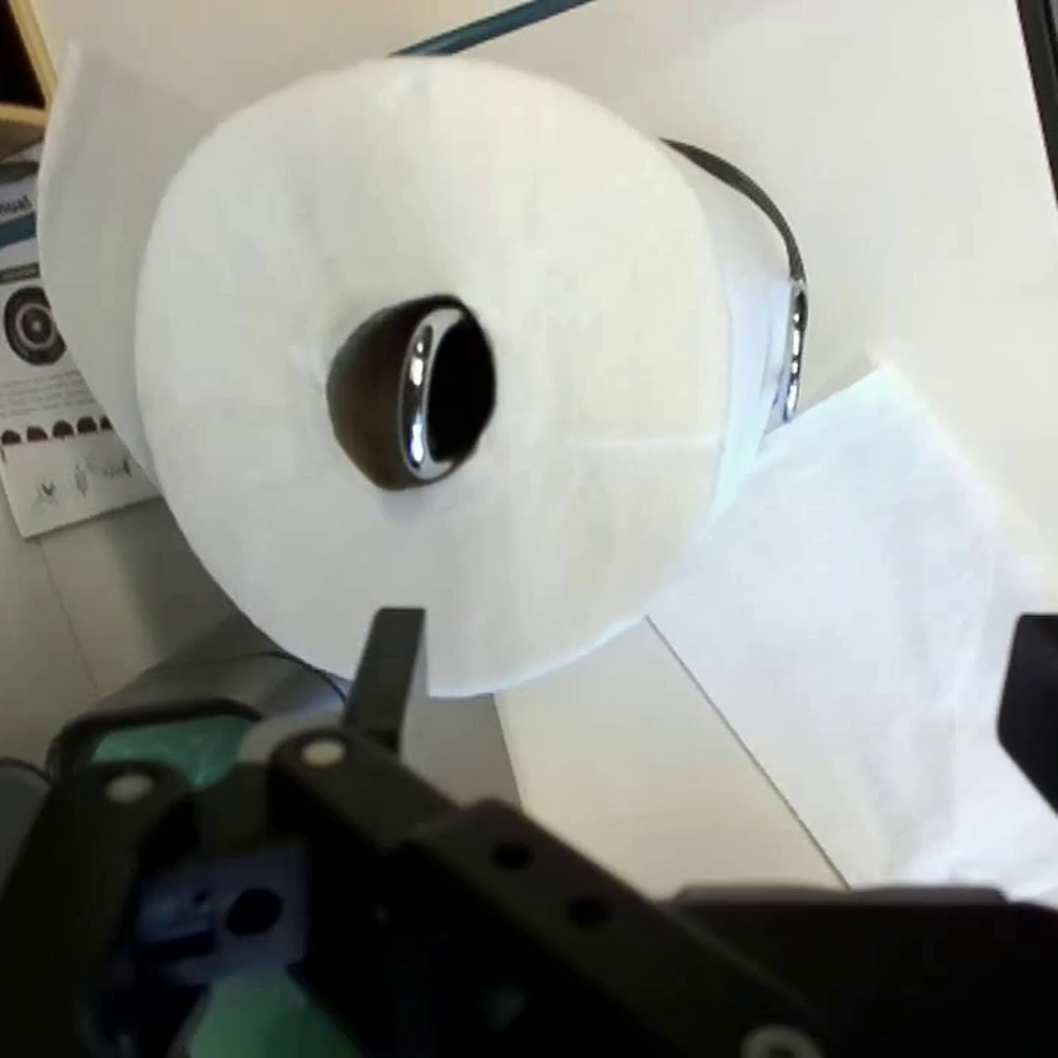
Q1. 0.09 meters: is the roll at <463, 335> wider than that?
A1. Yep

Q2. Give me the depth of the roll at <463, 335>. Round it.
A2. 0.23 meters

